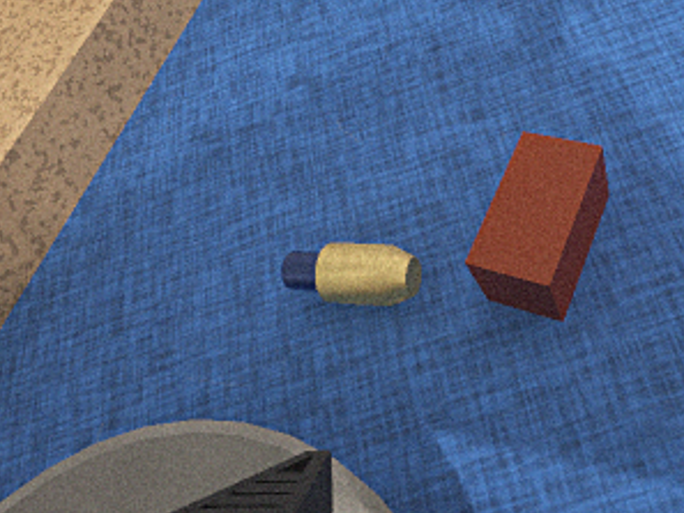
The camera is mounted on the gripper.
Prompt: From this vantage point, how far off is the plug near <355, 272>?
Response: Estimated at 17.3 cm.

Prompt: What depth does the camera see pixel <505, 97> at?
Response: Approximately 19.8 cm.

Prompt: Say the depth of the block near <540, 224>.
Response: That's 14.7 cm.

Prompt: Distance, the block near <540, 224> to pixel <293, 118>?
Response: Just about 11.5 cm.

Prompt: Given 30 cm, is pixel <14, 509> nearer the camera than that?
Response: Yep

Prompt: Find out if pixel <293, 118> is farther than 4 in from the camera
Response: Yep

